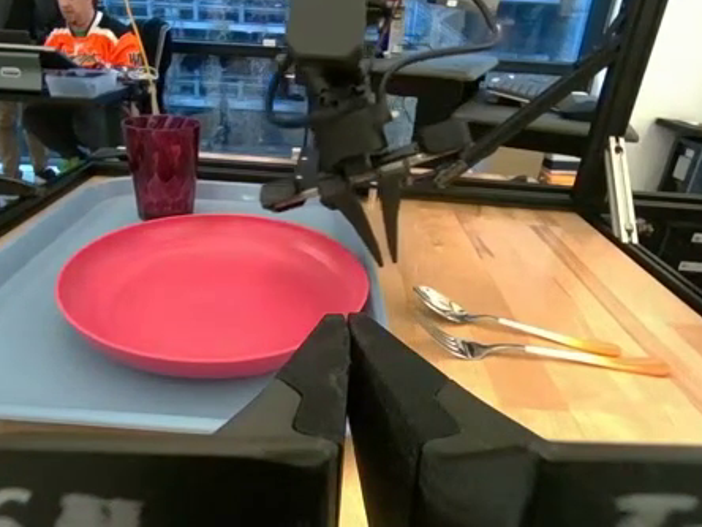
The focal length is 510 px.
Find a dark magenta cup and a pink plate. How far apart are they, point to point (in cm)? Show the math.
Dark magenta cup: pixel (162, 136), depth ≈ 57.8 cm
Pink plate: pixel (198, 291), depth ≈ 47.4 cm
Difference across the image ≈ 17.7 cm
Depth difference = 57.8 − 47.4 = 10.4 cm
Distance = √(difference across the image² + depth difference²) = √(17.7² + 10.4²) = 20.5 cm
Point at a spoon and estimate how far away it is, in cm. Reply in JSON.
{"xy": [440, 304], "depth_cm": 47.0}
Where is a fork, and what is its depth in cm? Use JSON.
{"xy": [465, 350], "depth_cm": 42.0}
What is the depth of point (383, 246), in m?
0.600
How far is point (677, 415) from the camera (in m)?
0.365
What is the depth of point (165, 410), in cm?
33.5
